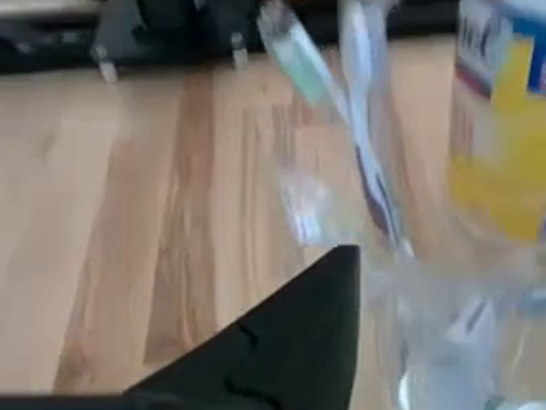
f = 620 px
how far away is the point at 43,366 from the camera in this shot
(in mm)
357

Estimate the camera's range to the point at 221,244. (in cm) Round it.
40

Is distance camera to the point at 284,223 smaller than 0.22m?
No

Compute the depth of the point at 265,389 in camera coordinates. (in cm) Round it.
6

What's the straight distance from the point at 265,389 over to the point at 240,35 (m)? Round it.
0.48

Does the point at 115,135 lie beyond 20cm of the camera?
Yes

